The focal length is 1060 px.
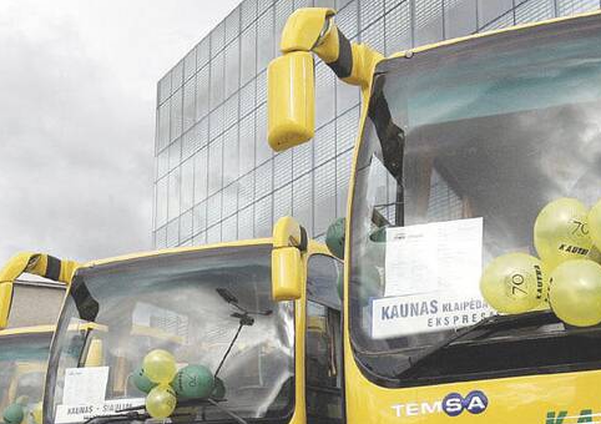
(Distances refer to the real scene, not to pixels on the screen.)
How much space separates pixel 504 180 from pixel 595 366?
917 mm

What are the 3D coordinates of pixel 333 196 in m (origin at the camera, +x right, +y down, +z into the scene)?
(0.95, -0.43, 30.18)

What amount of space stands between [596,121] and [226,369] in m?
3.95

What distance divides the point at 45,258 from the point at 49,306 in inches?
2094

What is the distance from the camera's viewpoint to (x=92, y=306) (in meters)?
8.23

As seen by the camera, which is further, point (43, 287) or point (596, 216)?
point (43, 287)

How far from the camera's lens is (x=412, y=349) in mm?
4166

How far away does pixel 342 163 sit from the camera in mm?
29619

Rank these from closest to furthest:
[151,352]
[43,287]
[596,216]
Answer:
[596,216] → [151,352] → [43,287]

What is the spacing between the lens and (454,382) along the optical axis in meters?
4.05

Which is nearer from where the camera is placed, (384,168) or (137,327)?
(384,168)

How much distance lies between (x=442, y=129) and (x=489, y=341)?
3.50ft

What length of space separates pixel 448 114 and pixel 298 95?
2.18 feet

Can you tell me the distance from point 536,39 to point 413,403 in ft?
5.67

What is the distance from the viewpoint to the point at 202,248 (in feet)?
26.7

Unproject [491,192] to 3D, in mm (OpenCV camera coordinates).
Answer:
(794, -81, 4366)

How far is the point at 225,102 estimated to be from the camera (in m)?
38.8

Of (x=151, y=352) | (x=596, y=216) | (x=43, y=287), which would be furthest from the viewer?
(x=43, y=287)

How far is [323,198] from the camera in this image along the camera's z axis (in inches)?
1211

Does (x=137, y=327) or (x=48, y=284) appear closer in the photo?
(x=137, y=327)

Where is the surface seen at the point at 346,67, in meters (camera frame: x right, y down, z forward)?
(0.21, -0.66, 4.99)

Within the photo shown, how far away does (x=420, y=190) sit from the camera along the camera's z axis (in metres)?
4.51

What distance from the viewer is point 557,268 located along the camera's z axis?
3899 mm
